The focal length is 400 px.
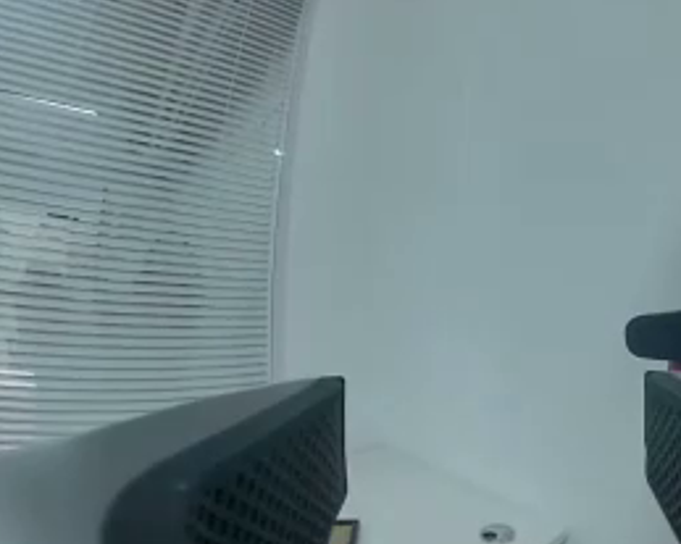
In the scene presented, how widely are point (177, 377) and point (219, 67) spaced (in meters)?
0.76

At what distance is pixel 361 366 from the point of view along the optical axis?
1.18 metres

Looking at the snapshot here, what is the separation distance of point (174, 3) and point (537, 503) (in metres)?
1.44

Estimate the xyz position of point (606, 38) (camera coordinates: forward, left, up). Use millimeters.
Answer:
(560, -487, 458)

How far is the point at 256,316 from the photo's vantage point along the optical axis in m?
1.09

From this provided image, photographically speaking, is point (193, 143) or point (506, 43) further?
point (193, 143)

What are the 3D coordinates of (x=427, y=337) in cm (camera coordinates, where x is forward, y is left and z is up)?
(101.1, -20.9, -17.0)

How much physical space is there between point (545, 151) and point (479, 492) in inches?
31.24

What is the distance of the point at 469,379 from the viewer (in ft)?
2.92

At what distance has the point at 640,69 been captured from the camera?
0.51 meters

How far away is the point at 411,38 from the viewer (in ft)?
3.65

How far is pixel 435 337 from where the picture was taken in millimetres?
986

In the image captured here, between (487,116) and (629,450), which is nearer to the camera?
(629,450)

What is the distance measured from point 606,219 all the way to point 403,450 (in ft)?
2.74

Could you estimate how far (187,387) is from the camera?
3.301ft

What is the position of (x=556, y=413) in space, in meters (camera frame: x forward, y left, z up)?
(0.690, -0.387, -0.295)

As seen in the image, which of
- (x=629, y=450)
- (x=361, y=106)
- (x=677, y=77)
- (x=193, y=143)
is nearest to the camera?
(x=677, y=77)

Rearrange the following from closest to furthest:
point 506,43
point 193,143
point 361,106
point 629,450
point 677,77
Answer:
point 677,77, point 629,450, point 506,43, point 193,143, point 361,106

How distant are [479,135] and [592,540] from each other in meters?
0.91

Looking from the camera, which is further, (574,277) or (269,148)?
(269,148)

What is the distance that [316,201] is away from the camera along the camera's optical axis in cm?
112.5

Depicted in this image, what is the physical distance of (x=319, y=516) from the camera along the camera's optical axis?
85 millimetres

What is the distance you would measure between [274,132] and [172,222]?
0.35 metres
